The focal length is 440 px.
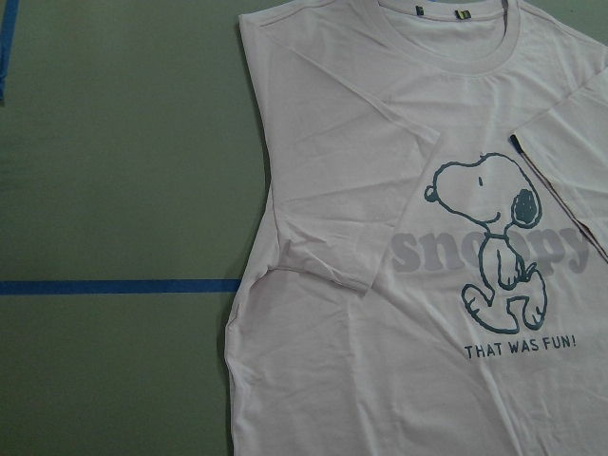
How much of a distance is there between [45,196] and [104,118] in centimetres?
7.9

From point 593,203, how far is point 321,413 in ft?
1.11

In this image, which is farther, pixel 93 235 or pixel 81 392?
pixel 93 235

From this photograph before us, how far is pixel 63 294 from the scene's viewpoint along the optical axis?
318mm

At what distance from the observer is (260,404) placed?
32.4 centimetres

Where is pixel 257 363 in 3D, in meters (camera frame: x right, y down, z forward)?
(-0.035, 0.100, 0.332)

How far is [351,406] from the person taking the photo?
338 millimetres

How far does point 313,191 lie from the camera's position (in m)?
0.38

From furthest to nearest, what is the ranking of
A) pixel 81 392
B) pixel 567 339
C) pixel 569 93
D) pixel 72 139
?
pixel 569 93
pixel 567 339
pixel 72 139
pixel 81 392

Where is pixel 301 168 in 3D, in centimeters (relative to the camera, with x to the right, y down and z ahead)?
(-0.3, -5.4, 38.5)

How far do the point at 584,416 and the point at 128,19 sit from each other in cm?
52.6

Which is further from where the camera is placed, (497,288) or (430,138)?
(430,138)

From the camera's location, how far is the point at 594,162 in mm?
457

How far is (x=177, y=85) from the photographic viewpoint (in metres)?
0.39

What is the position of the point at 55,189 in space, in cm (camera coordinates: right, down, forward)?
(-19.1, -3.2, 33.8)

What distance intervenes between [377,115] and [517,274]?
19.4 centimetres

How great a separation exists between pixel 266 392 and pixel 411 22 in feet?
1.28

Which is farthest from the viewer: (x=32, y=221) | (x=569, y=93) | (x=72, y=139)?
(x=569, y=93)

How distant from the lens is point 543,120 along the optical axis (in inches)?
18.08

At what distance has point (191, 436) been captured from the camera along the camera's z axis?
1.016 feet

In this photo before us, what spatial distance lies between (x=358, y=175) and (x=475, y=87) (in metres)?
0.17

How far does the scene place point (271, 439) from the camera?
12.58 inches

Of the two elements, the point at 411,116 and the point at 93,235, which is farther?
the point at 411,116
